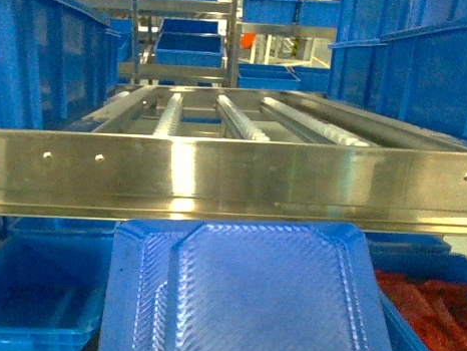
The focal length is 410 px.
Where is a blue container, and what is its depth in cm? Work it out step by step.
Position in the image: (206, 313)
Edge pixels: (101, 339), (388, 339)
Size in the image = 388 - 101 = 287 px
Real size ≈ 4.5 cm
Depth = focal length × real size / size in the image = 410 × 4.5 / 287 = 6.4 cm
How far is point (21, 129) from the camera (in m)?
0.43
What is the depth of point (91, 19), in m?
0.67
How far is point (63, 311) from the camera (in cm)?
105.9
